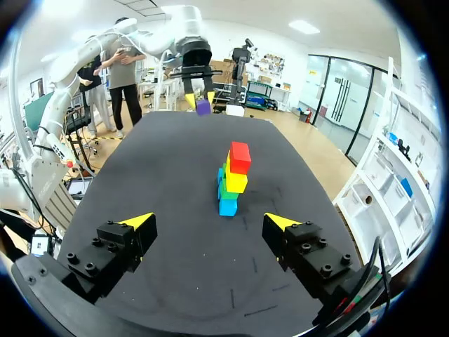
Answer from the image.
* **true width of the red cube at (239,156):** 34 millimetres
